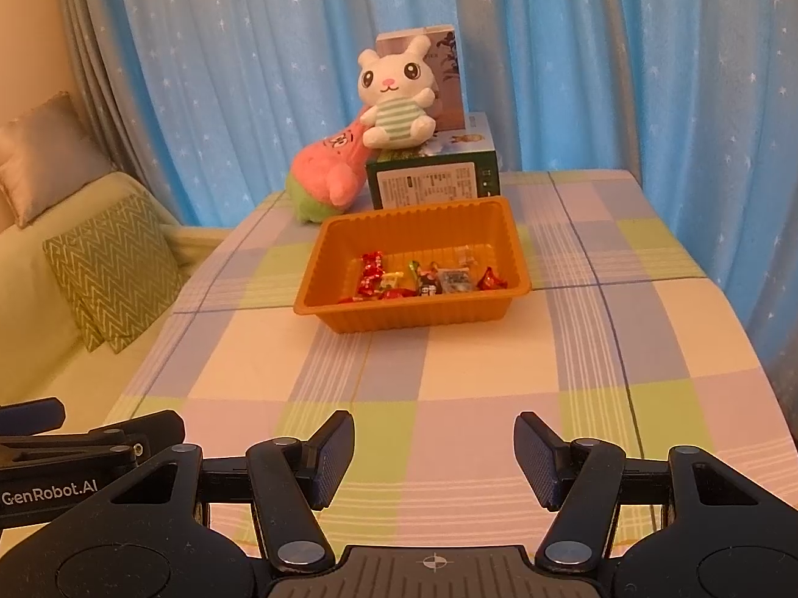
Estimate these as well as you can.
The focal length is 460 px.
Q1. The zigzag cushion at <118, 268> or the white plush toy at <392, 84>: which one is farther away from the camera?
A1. The zigzag cushion.

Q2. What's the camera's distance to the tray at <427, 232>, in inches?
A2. Looks like 25.6 inches.

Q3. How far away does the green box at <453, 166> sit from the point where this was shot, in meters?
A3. Close to 0.663 meters.

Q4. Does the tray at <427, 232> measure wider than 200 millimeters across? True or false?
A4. true

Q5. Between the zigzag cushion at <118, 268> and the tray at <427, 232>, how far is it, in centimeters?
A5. That's roughly 104.3 centimeters.

